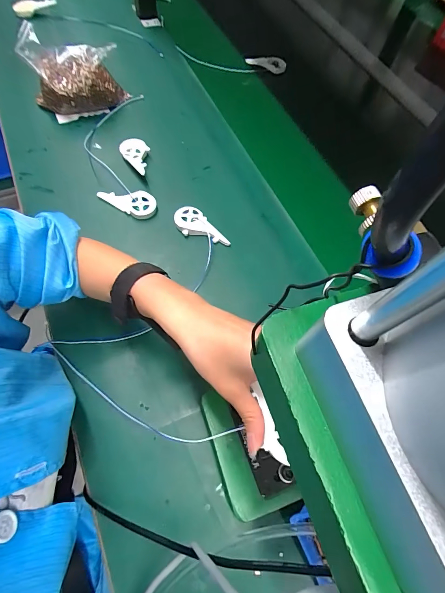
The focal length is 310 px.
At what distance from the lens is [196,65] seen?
726 millimetres

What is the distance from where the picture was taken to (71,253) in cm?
31.5

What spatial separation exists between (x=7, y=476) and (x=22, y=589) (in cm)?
7.1

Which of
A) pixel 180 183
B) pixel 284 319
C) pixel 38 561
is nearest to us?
pixel 284 319

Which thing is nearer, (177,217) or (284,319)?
(284,319)

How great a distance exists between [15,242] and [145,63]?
62.8 cm

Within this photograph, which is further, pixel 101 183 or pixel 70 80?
pixel 70 80

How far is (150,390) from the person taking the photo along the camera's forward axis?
0.386 m

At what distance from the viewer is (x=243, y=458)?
12.57 inches

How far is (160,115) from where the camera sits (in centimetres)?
62.2

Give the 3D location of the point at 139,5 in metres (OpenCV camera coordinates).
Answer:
(-0.252, -0.884, 0.949)

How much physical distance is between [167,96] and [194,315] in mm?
604

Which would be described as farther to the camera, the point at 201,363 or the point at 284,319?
the point at 201,363

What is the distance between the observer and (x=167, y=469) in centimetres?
35.1

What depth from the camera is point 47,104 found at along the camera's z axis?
593mm

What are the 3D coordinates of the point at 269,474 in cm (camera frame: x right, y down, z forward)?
(4.6, 17.1, 30.1)

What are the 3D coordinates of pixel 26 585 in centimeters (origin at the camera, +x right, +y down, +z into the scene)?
(-13.1, 19.3, 20.9)

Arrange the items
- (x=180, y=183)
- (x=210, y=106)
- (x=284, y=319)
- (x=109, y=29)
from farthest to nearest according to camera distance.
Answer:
(x=109, y=29) → (x=210, y=106) → (x=180, y=183) → (x=284, y=319)

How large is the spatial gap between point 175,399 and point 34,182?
0.434 metres

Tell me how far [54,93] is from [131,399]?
0.559 meters

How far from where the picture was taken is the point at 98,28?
2.466ft

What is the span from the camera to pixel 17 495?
0.814 ft

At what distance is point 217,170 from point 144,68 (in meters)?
0.349
